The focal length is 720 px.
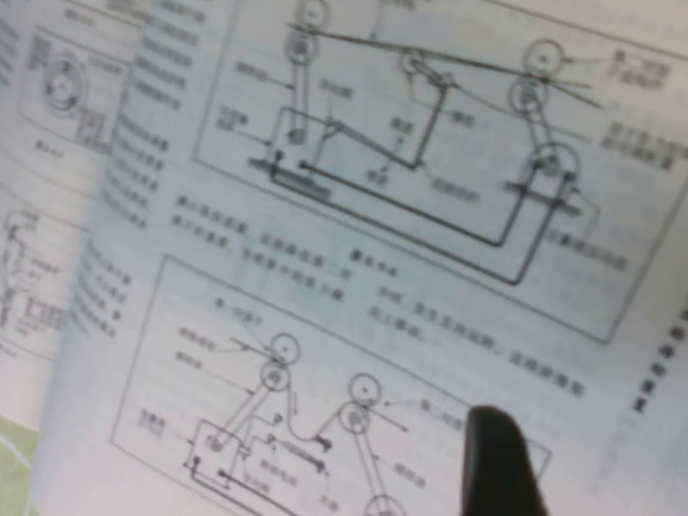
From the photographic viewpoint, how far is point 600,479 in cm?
14.5

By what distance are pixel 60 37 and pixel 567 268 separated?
17.4 centimetres

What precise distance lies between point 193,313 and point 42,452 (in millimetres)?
87

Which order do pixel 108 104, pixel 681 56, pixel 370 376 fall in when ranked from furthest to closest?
pixel 108 104
pixel 370 376
pixel 681 56

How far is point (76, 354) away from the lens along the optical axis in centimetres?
21.7

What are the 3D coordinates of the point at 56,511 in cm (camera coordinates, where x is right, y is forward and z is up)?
(-8.8, 22.2, -7.8)

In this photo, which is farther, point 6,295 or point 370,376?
point 6,295

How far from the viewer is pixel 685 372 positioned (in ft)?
0.458

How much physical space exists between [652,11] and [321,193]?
0.077 metres

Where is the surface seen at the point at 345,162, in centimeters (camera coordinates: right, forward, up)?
(0.0, 16.6, 2.2)

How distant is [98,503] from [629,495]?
0.479ft

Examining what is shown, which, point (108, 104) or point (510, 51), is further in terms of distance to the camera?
point (108, 104)

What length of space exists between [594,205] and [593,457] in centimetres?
5.1

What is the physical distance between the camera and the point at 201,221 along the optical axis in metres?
0.186

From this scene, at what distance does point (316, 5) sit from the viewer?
0.547ft

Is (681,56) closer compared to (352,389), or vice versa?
(681,56)

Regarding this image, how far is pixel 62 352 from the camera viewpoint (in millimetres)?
225

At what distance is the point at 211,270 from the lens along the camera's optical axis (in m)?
0.185

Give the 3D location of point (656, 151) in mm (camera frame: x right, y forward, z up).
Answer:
(59, 139, 20)

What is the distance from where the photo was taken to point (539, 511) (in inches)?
3.39

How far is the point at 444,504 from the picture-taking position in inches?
6.28

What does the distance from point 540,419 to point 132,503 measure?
0.119 m

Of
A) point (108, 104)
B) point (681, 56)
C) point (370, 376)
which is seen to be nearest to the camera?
point (681, 56)
